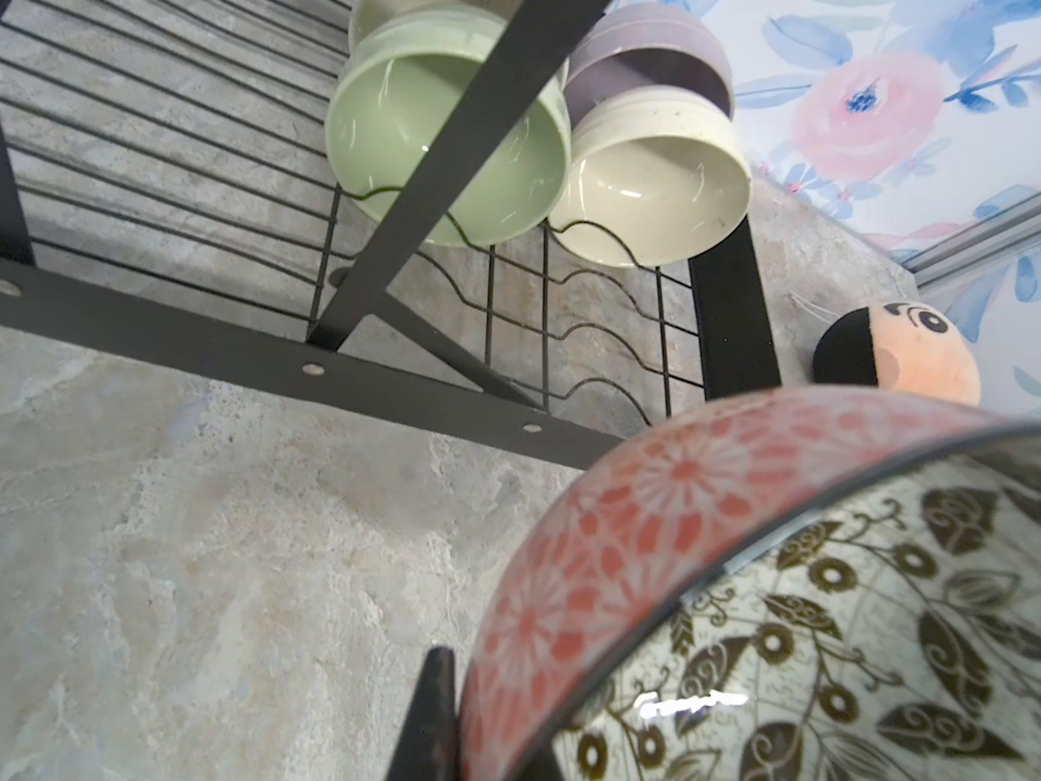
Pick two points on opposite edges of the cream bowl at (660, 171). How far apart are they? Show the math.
Real size: about 11.1 cm
Opposite edges: (632, 265), (685, 89)
Size in pixels = sqrt((685 - 632)^2 + (265 - 89)^2) = 184 px
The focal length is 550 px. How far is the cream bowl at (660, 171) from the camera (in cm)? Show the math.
Distance = focal length * real size / size in pixels = 550 * 11.1 / 184 = 33.2 cm
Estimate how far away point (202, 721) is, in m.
0.201
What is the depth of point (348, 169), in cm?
27.6
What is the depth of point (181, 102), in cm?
27.9
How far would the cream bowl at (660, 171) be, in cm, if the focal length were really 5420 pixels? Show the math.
Distance = focal length * real size / size in pixels = 5420 * 11.1 / 184 = 327.0 cm
